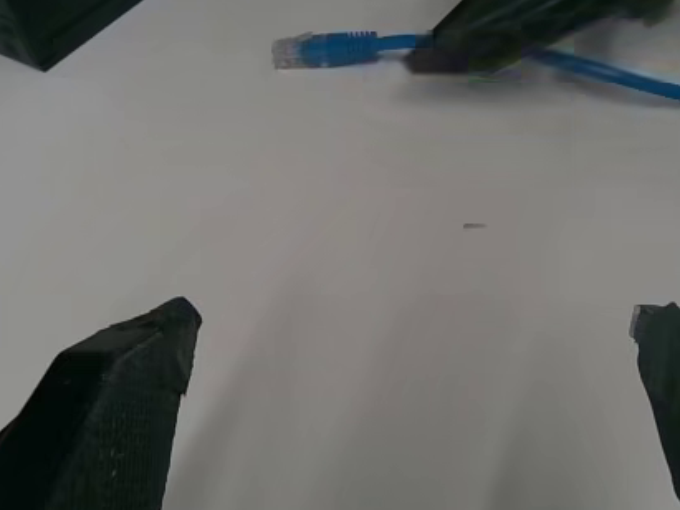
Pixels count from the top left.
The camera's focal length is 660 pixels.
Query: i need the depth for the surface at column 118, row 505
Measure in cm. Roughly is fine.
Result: About 7 centimetres from the camera.
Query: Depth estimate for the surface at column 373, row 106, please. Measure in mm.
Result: Close to 233 millimetres.
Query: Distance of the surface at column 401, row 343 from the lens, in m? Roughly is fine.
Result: About 0.17 metres from the camera.
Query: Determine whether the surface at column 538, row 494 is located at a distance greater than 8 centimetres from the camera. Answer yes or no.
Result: yes
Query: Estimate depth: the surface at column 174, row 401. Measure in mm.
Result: 95 millimetres.
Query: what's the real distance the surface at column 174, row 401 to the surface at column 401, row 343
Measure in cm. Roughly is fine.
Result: Roughly 9 centimetres in a straight line.
